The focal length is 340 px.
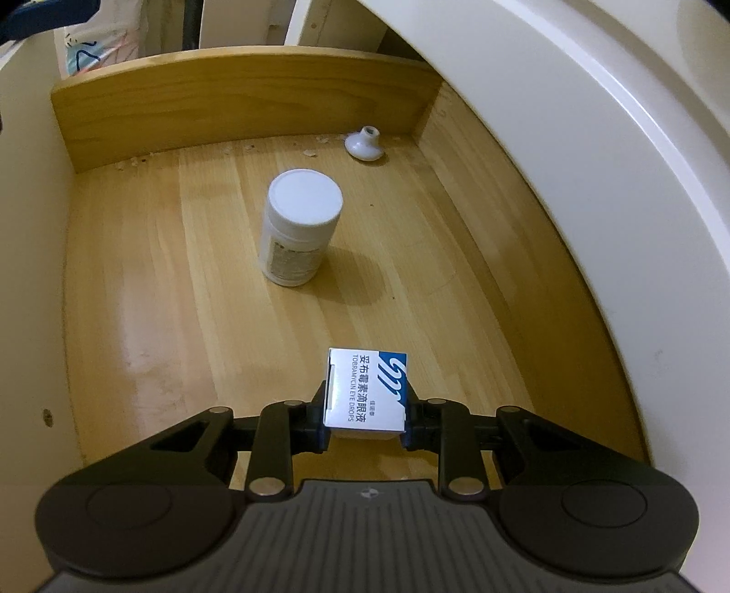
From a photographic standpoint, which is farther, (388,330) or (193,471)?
(388,330)

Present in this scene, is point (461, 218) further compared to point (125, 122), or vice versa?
point (461, 218)

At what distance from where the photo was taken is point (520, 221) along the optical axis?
0.698 ft

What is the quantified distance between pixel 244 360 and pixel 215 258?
0.064 m

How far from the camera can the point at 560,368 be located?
204 mm

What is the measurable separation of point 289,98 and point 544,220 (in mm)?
194

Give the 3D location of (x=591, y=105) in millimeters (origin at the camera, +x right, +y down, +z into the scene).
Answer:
(54, -49, 57)

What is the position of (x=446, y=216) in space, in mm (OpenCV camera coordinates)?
(64, -74, 258)

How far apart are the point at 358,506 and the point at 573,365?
0.650 ft

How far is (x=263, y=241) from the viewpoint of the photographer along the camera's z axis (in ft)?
0.542

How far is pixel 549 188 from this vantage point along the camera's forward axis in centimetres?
7.6

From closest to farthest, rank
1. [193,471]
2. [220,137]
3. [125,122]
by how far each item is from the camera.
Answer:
1. [193,471]
2. [125,122]
3. [220,137]

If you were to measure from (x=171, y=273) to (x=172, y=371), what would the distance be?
57 mm

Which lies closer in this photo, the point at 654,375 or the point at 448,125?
the point at 654,375

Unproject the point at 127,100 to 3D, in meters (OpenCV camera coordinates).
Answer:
(-0.151, -0.132, 0.143)

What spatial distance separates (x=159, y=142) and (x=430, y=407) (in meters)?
0.241

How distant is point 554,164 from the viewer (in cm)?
7.3

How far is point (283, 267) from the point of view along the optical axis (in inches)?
6.80

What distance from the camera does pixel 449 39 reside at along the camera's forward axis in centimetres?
8.7

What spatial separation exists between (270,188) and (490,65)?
0.104 metres

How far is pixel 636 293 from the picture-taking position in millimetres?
61

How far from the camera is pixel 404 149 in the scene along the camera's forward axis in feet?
0.903

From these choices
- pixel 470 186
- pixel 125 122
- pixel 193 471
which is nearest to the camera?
pixel 193 471
